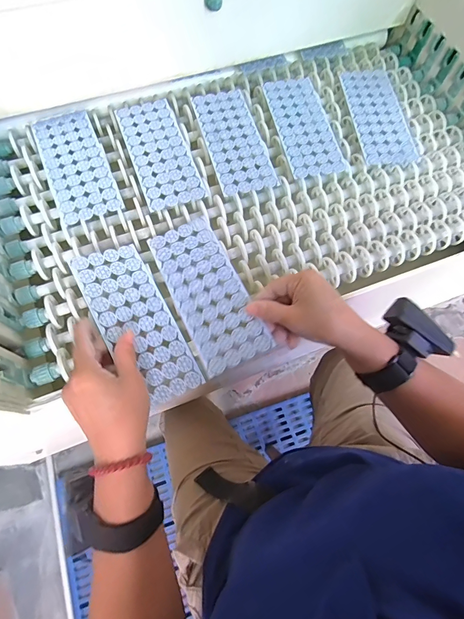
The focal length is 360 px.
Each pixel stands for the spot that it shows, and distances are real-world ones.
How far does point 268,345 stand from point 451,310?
1.44 metres

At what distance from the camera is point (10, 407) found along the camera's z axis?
33.9 cm

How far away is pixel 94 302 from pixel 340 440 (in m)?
0.43

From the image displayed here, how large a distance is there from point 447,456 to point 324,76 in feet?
1.94

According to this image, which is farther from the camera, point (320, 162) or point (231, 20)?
point (231, 20)

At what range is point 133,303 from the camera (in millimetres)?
399

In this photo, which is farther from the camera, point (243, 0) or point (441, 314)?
point (441, 314)

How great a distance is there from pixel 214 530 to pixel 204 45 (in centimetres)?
74.1

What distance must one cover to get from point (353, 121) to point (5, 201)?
510mm

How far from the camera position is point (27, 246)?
45.6 cm

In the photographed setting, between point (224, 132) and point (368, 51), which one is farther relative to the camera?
point (368, 51)

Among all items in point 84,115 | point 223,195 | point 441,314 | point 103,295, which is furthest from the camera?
point 441,314

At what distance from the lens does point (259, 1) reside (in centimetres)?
54.5

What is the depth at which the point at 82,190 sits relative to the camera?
469 millimetres

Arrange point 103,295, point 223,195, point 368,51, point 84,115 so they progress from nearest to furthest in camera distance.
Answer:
1. point 103,295
2. point 223,195
3. point 84,115
4. point 368,51

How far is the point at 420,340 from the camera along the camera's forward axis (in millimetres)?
356

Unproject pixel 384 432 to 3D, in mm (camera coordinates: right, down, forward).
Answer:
(230, 186, 537)

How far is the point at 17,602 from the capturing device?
107.0 centimetres

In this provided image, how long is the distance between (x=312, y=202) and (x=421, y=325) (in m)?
0.24

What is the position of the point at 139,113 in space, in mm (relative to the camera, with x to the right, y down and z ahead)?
(-137, -290, 529)

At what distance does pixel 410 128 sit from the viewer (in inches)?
21.45

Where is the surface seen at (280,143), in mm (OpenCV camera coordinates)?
(70, -241, 519)

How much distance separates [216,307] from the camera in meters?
0.41
